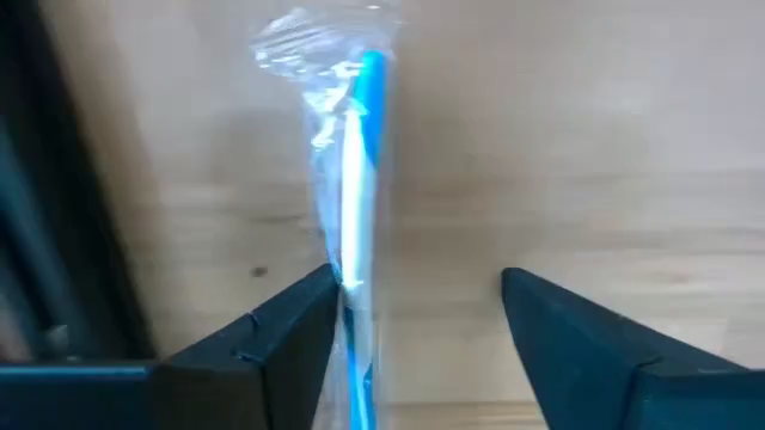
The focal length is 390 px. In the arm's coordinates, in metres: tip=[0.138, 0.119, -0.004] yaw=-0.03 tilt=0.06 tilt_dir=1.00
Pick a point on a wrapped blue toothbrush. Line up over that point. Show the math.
Wrapped blue toothbrush: pixel (356, 179)
Where the gripper would land: (421, 285)
Error right in the picture: about -0.016 m
Error up in the picture: about 0.034 m
Picture right, in the arm's axes = (cos(yaw), sin(yaw)) = (cos(-0.03), sin(-0.03)) = (1.000, -0.030)
Picture up, in the arm's axes = (-sin(yaw), cos(yaw)) = (0.030, 1.000)
Move = error right * picture right + error up * picture up = -0.016 * (1.000, -0.030) + 0.034 * (0.030, 1.000) = (-0.015, 0.034) m
Target = tip + move = (0.138, 0.119) + (-0.015, 0.034) = (0.123, 0.153) m
Length of the move = sqrt((-0.015)^2 + 0.034^2) = 0.037 m
Lined up before the move (within 0.02 m)? 0.037 >= 0.02, so no
